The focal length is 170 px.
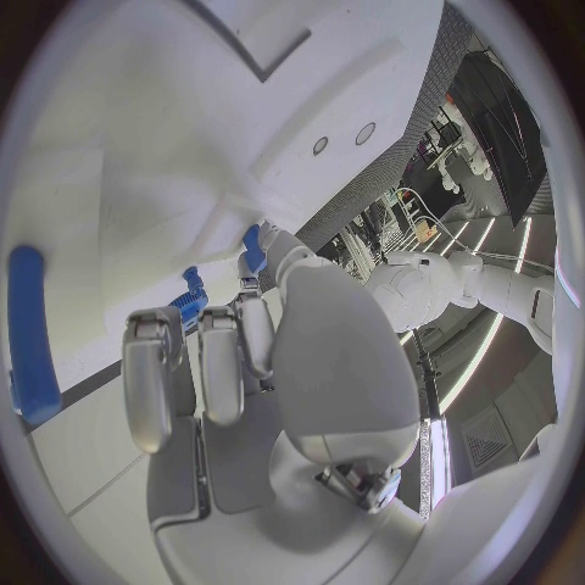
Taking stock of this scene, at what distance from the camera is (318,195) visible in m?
0.172

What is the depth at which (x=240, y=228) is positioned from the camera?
12.9 centimetres

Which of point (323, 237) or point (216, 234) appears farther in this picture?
point (323, 237)

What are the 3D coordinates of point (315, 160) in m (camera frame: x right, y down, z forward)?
(0.021, -0.080, 0.107)

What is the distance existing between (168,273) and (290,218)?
0.128 m

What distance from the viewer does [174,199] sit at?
0.064m

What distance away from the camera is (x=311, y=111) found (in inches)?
2.56

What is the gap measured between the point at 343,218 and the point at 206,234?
392 millimetres

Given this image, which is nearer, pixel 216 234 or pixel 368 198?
pixel 216 234

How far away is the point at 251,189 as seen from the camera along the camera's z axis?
0.319ft

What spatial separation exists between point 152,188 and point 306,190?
0.416ft

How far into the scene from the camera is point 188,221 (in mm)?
83

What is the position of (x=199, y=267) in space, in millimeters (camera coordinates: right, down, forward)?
(-80, -18, 137)

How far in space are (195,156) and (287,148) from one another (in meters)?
0.053

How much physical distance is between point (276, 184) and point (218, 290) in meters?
0.164

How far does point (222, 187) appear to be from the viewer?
3.14 inches

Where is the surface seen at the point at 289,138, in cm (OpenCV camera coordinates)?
(0.1, -6.9, 7.6)

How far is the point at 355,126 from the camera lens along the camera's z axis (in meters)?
0.088

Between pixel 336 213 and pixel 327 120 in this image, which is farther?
pixel 336 213

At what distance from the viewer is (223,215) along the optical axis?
0.101 metres

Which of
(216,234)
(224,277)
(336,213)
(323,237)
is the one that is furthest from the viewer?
(323,237)

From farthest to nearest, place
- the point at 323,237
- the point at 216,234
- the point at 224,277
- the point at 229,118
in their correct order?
1. the point at 323,237
2. the point at 224,277
3. the point at 216,234
4. the point at 229,118

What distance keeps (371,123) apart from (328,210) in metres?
0.175
